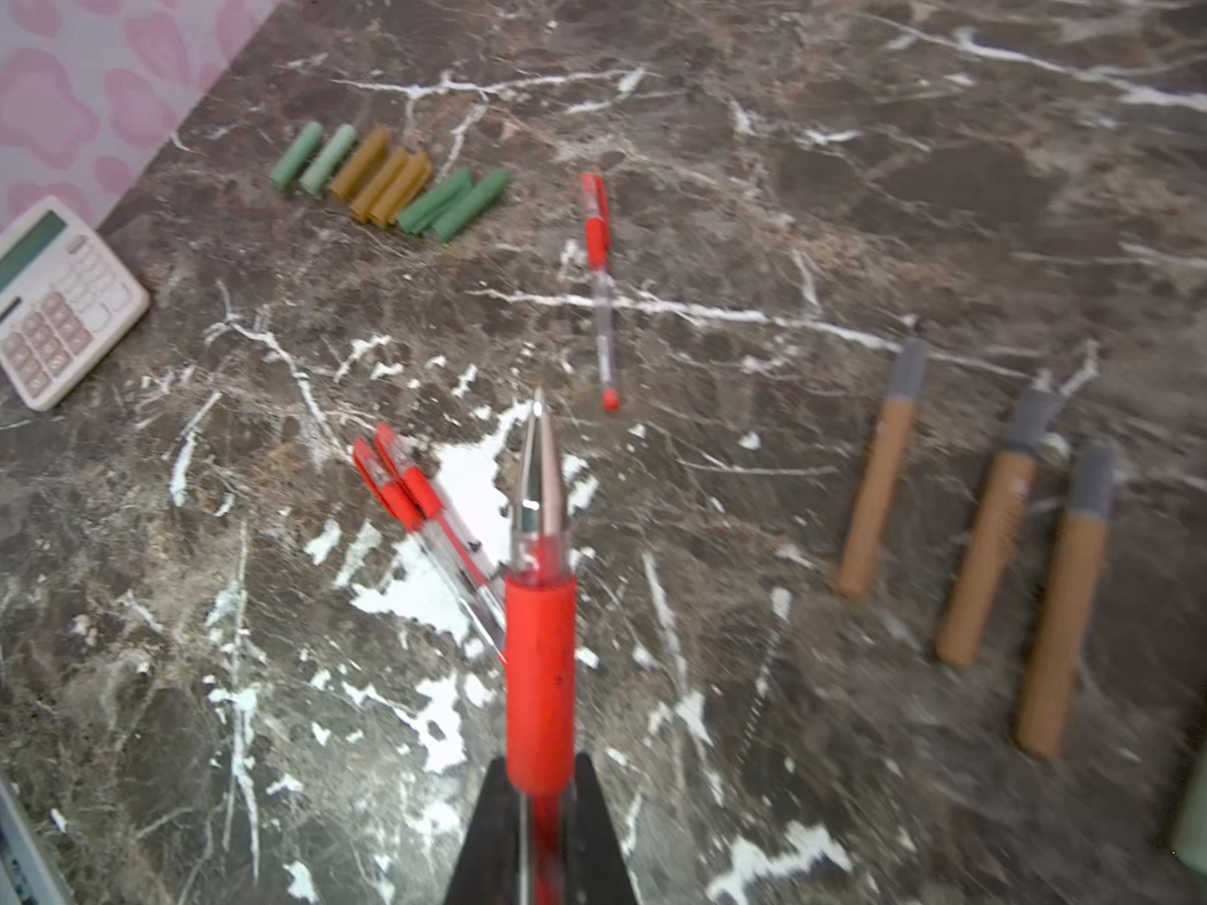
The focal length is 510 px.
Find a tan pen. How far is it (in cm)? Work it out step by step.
Position in the image: (897, 412)
Edge pixels: (849, 597), (916, 337)
Apparent span = sqrt((916 - 849)**2 + (597 - 337)**2) = 268 px
Real span ~ 11.3 cm
Depth = focal length * real span / apparent span = 510 * 11.3 / 268 = 21.5 cm
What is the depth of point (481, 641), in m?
0.242
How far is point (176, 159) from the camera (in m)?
0.475
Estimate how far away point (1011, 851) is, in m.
0.170
